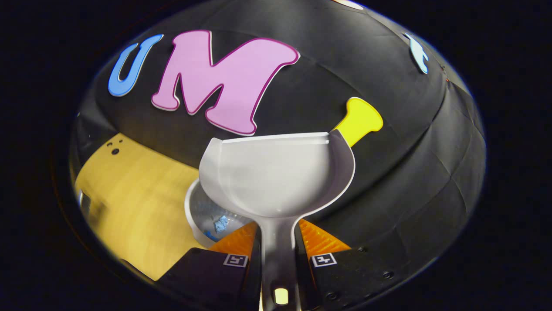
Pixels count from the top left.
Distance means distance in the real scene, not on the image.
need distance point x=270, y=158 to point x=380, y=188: Around 57.2 cm.
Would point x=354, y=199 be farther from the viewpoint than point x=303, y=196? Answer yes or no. Yes.
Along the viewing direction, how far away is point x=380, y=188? Around 47.9 cm.
